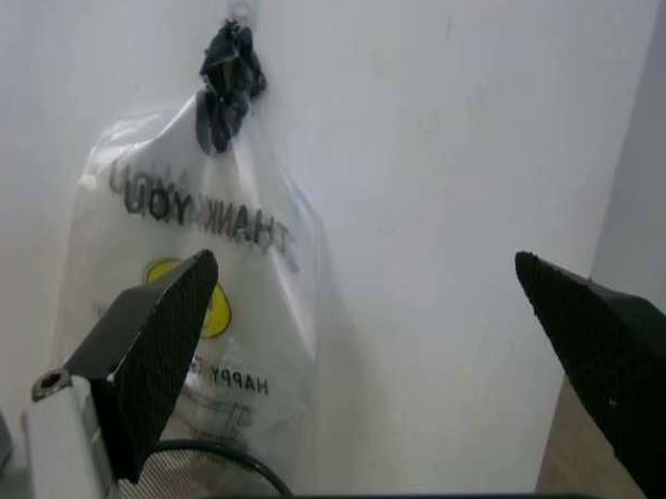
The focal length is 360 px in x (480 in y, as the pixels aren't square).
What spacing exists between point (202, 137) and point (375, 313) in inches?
11.13

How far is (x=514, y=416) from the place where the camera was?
48.9cm

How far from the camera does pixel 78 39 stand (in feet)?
1.522

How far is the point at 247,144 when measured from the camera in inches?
16.67

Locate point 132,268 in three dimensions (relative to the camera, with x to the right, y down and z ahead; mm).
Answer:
(-257, 18, 448)

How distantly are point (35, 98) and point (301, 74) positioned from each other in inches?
14.34

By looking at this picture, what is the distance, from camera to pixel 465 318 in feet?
1.572

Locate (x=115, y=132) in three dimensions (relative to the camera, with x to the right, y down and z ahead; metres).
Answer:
(-0.281, -0.113, 0.449)

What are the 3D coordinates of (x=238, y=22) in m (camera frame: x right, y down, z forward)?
(-0.121, -0.217, 0.453)

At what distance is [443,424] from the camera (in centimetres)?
49.3

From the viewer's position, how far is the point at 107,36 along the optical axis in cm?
46.2

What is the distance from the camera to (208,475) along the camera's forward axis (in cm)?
41.6

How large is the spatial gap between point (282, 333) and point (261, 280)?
51 millimetres

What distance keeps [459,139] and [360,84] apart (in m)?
0.138

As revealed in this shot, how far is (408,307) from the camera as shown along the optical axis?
480mm

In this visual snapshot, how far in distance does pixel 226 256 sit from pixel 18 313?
0.346m

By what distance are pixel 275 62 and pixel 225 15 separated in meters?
0.077

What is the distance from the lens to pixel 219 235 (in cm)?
42.3
